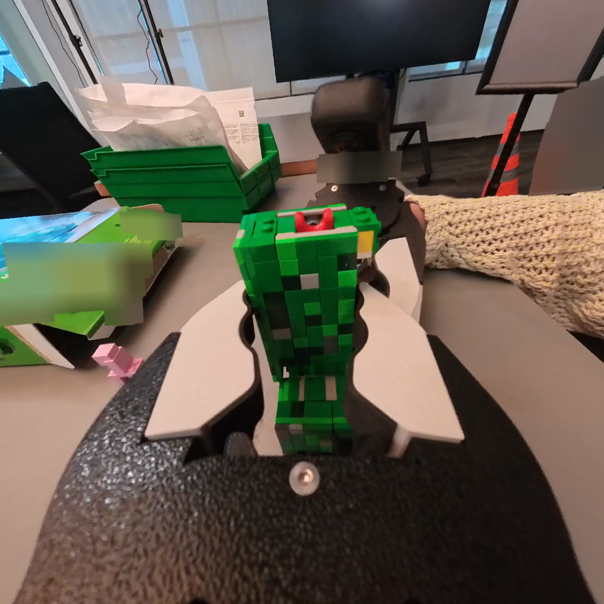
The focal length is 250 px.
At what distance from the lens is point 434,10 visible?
6.234 ft

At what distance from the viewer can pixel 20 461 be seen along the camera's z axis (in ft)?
0.610

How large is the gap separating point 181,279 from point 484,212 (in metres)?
0.370

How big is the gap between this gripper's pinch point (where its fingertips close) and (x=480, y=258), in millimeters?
231

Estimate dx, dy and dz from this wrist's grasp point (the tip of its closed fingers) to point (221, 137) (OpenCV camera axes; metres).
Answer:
(-0.122, -0.242, 0.241)

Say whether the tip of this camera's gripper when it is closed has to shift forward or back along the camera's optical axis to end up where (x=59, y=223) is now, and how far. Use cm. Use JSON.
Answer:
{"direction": "forward", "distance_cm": 19.7}

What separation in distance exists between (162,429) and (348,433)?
0.321 feet

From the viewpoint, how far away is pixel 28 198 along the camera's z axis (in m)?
2.696

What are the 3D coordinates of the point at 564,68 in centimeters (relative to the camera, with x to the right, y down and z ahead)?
(63.9, -56.9, 61.6)

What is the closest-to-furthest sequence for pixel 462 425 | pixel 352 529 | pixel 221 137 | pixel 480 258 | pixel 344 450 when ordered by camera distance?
pixel 352 529 < pixel 462 425 < pixel 344 450 < pixel 480 258 < pixel 221 137

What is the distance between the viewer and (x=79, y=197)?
0.866m

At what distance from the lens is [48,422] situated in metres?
0.207

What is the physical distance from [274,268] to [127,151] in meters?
0.475

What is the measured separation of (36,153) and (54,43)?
11.004 feet

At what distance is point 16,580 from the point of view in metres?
0.139

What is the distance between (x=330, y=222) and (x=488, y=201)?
0.831ft

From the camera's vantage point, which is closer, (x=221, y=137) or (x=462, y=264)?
(x=462, y=264)

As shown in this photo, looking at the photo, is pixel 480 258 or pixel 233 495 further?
pixel 480 258

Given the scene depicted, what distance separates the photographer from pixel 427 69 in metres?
3.072

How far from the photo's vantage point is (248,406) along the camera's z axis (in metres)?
0.070

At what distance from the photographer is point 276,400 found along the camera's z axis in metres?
0.204

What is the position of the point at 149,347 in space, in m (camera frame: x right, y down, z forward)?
(-0.156, 0.047, 0.259)

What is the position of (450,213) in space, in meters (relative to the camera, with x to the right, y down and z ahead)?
(0.159, -0.094, 0.271)

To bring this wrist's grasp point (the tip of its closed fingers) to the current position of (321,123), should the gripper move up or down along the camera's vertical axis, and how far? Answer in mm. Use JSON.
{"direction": "up", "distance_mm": 97}

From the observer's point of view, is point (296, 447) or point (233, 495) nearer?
point (233, 495)

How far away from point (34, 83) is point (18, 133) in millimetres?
3383

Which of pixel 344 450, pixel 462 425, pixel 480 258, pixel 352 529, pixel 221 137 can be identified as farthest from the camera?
pixel 221 137
